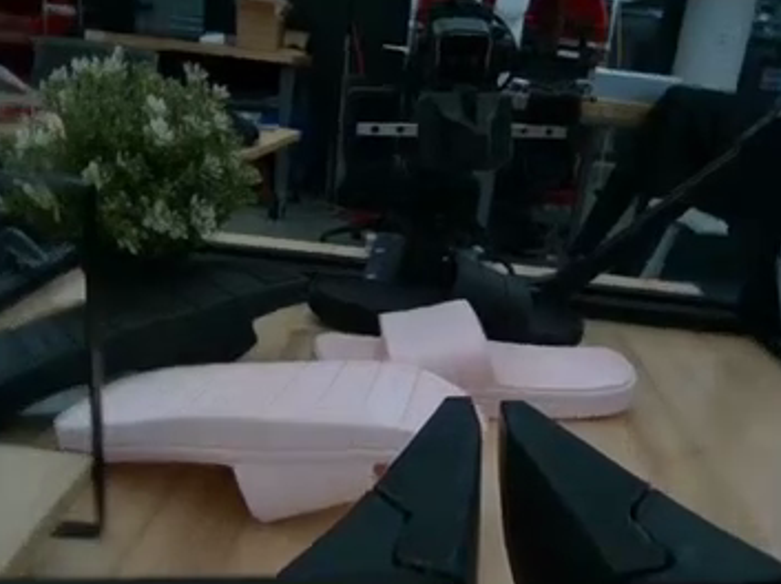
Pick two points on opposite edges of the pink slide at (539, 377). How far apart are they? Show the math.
Physical size: about 20.2 cm
Opposite edges: (380, 326), (629, 406)
Apparent size = sqrt((629 - 380)^2 + (406 - 326)^2) = 262 px
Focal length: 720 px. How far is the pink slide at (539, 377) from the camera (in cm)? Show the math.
Depth = focal length * physical size / apparent size = 720 * 20.2 / 262 = 55.5 cm
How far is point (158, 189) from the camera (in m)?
0.509
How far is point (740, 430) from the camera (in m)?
0.561
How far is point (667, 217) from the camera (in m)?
0.740
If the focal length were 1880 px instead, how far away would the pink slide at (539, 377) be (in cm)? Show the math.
Depth = focal length * physical size / apparent size = 1880 * 20.2 / 262 = 144.9 cm
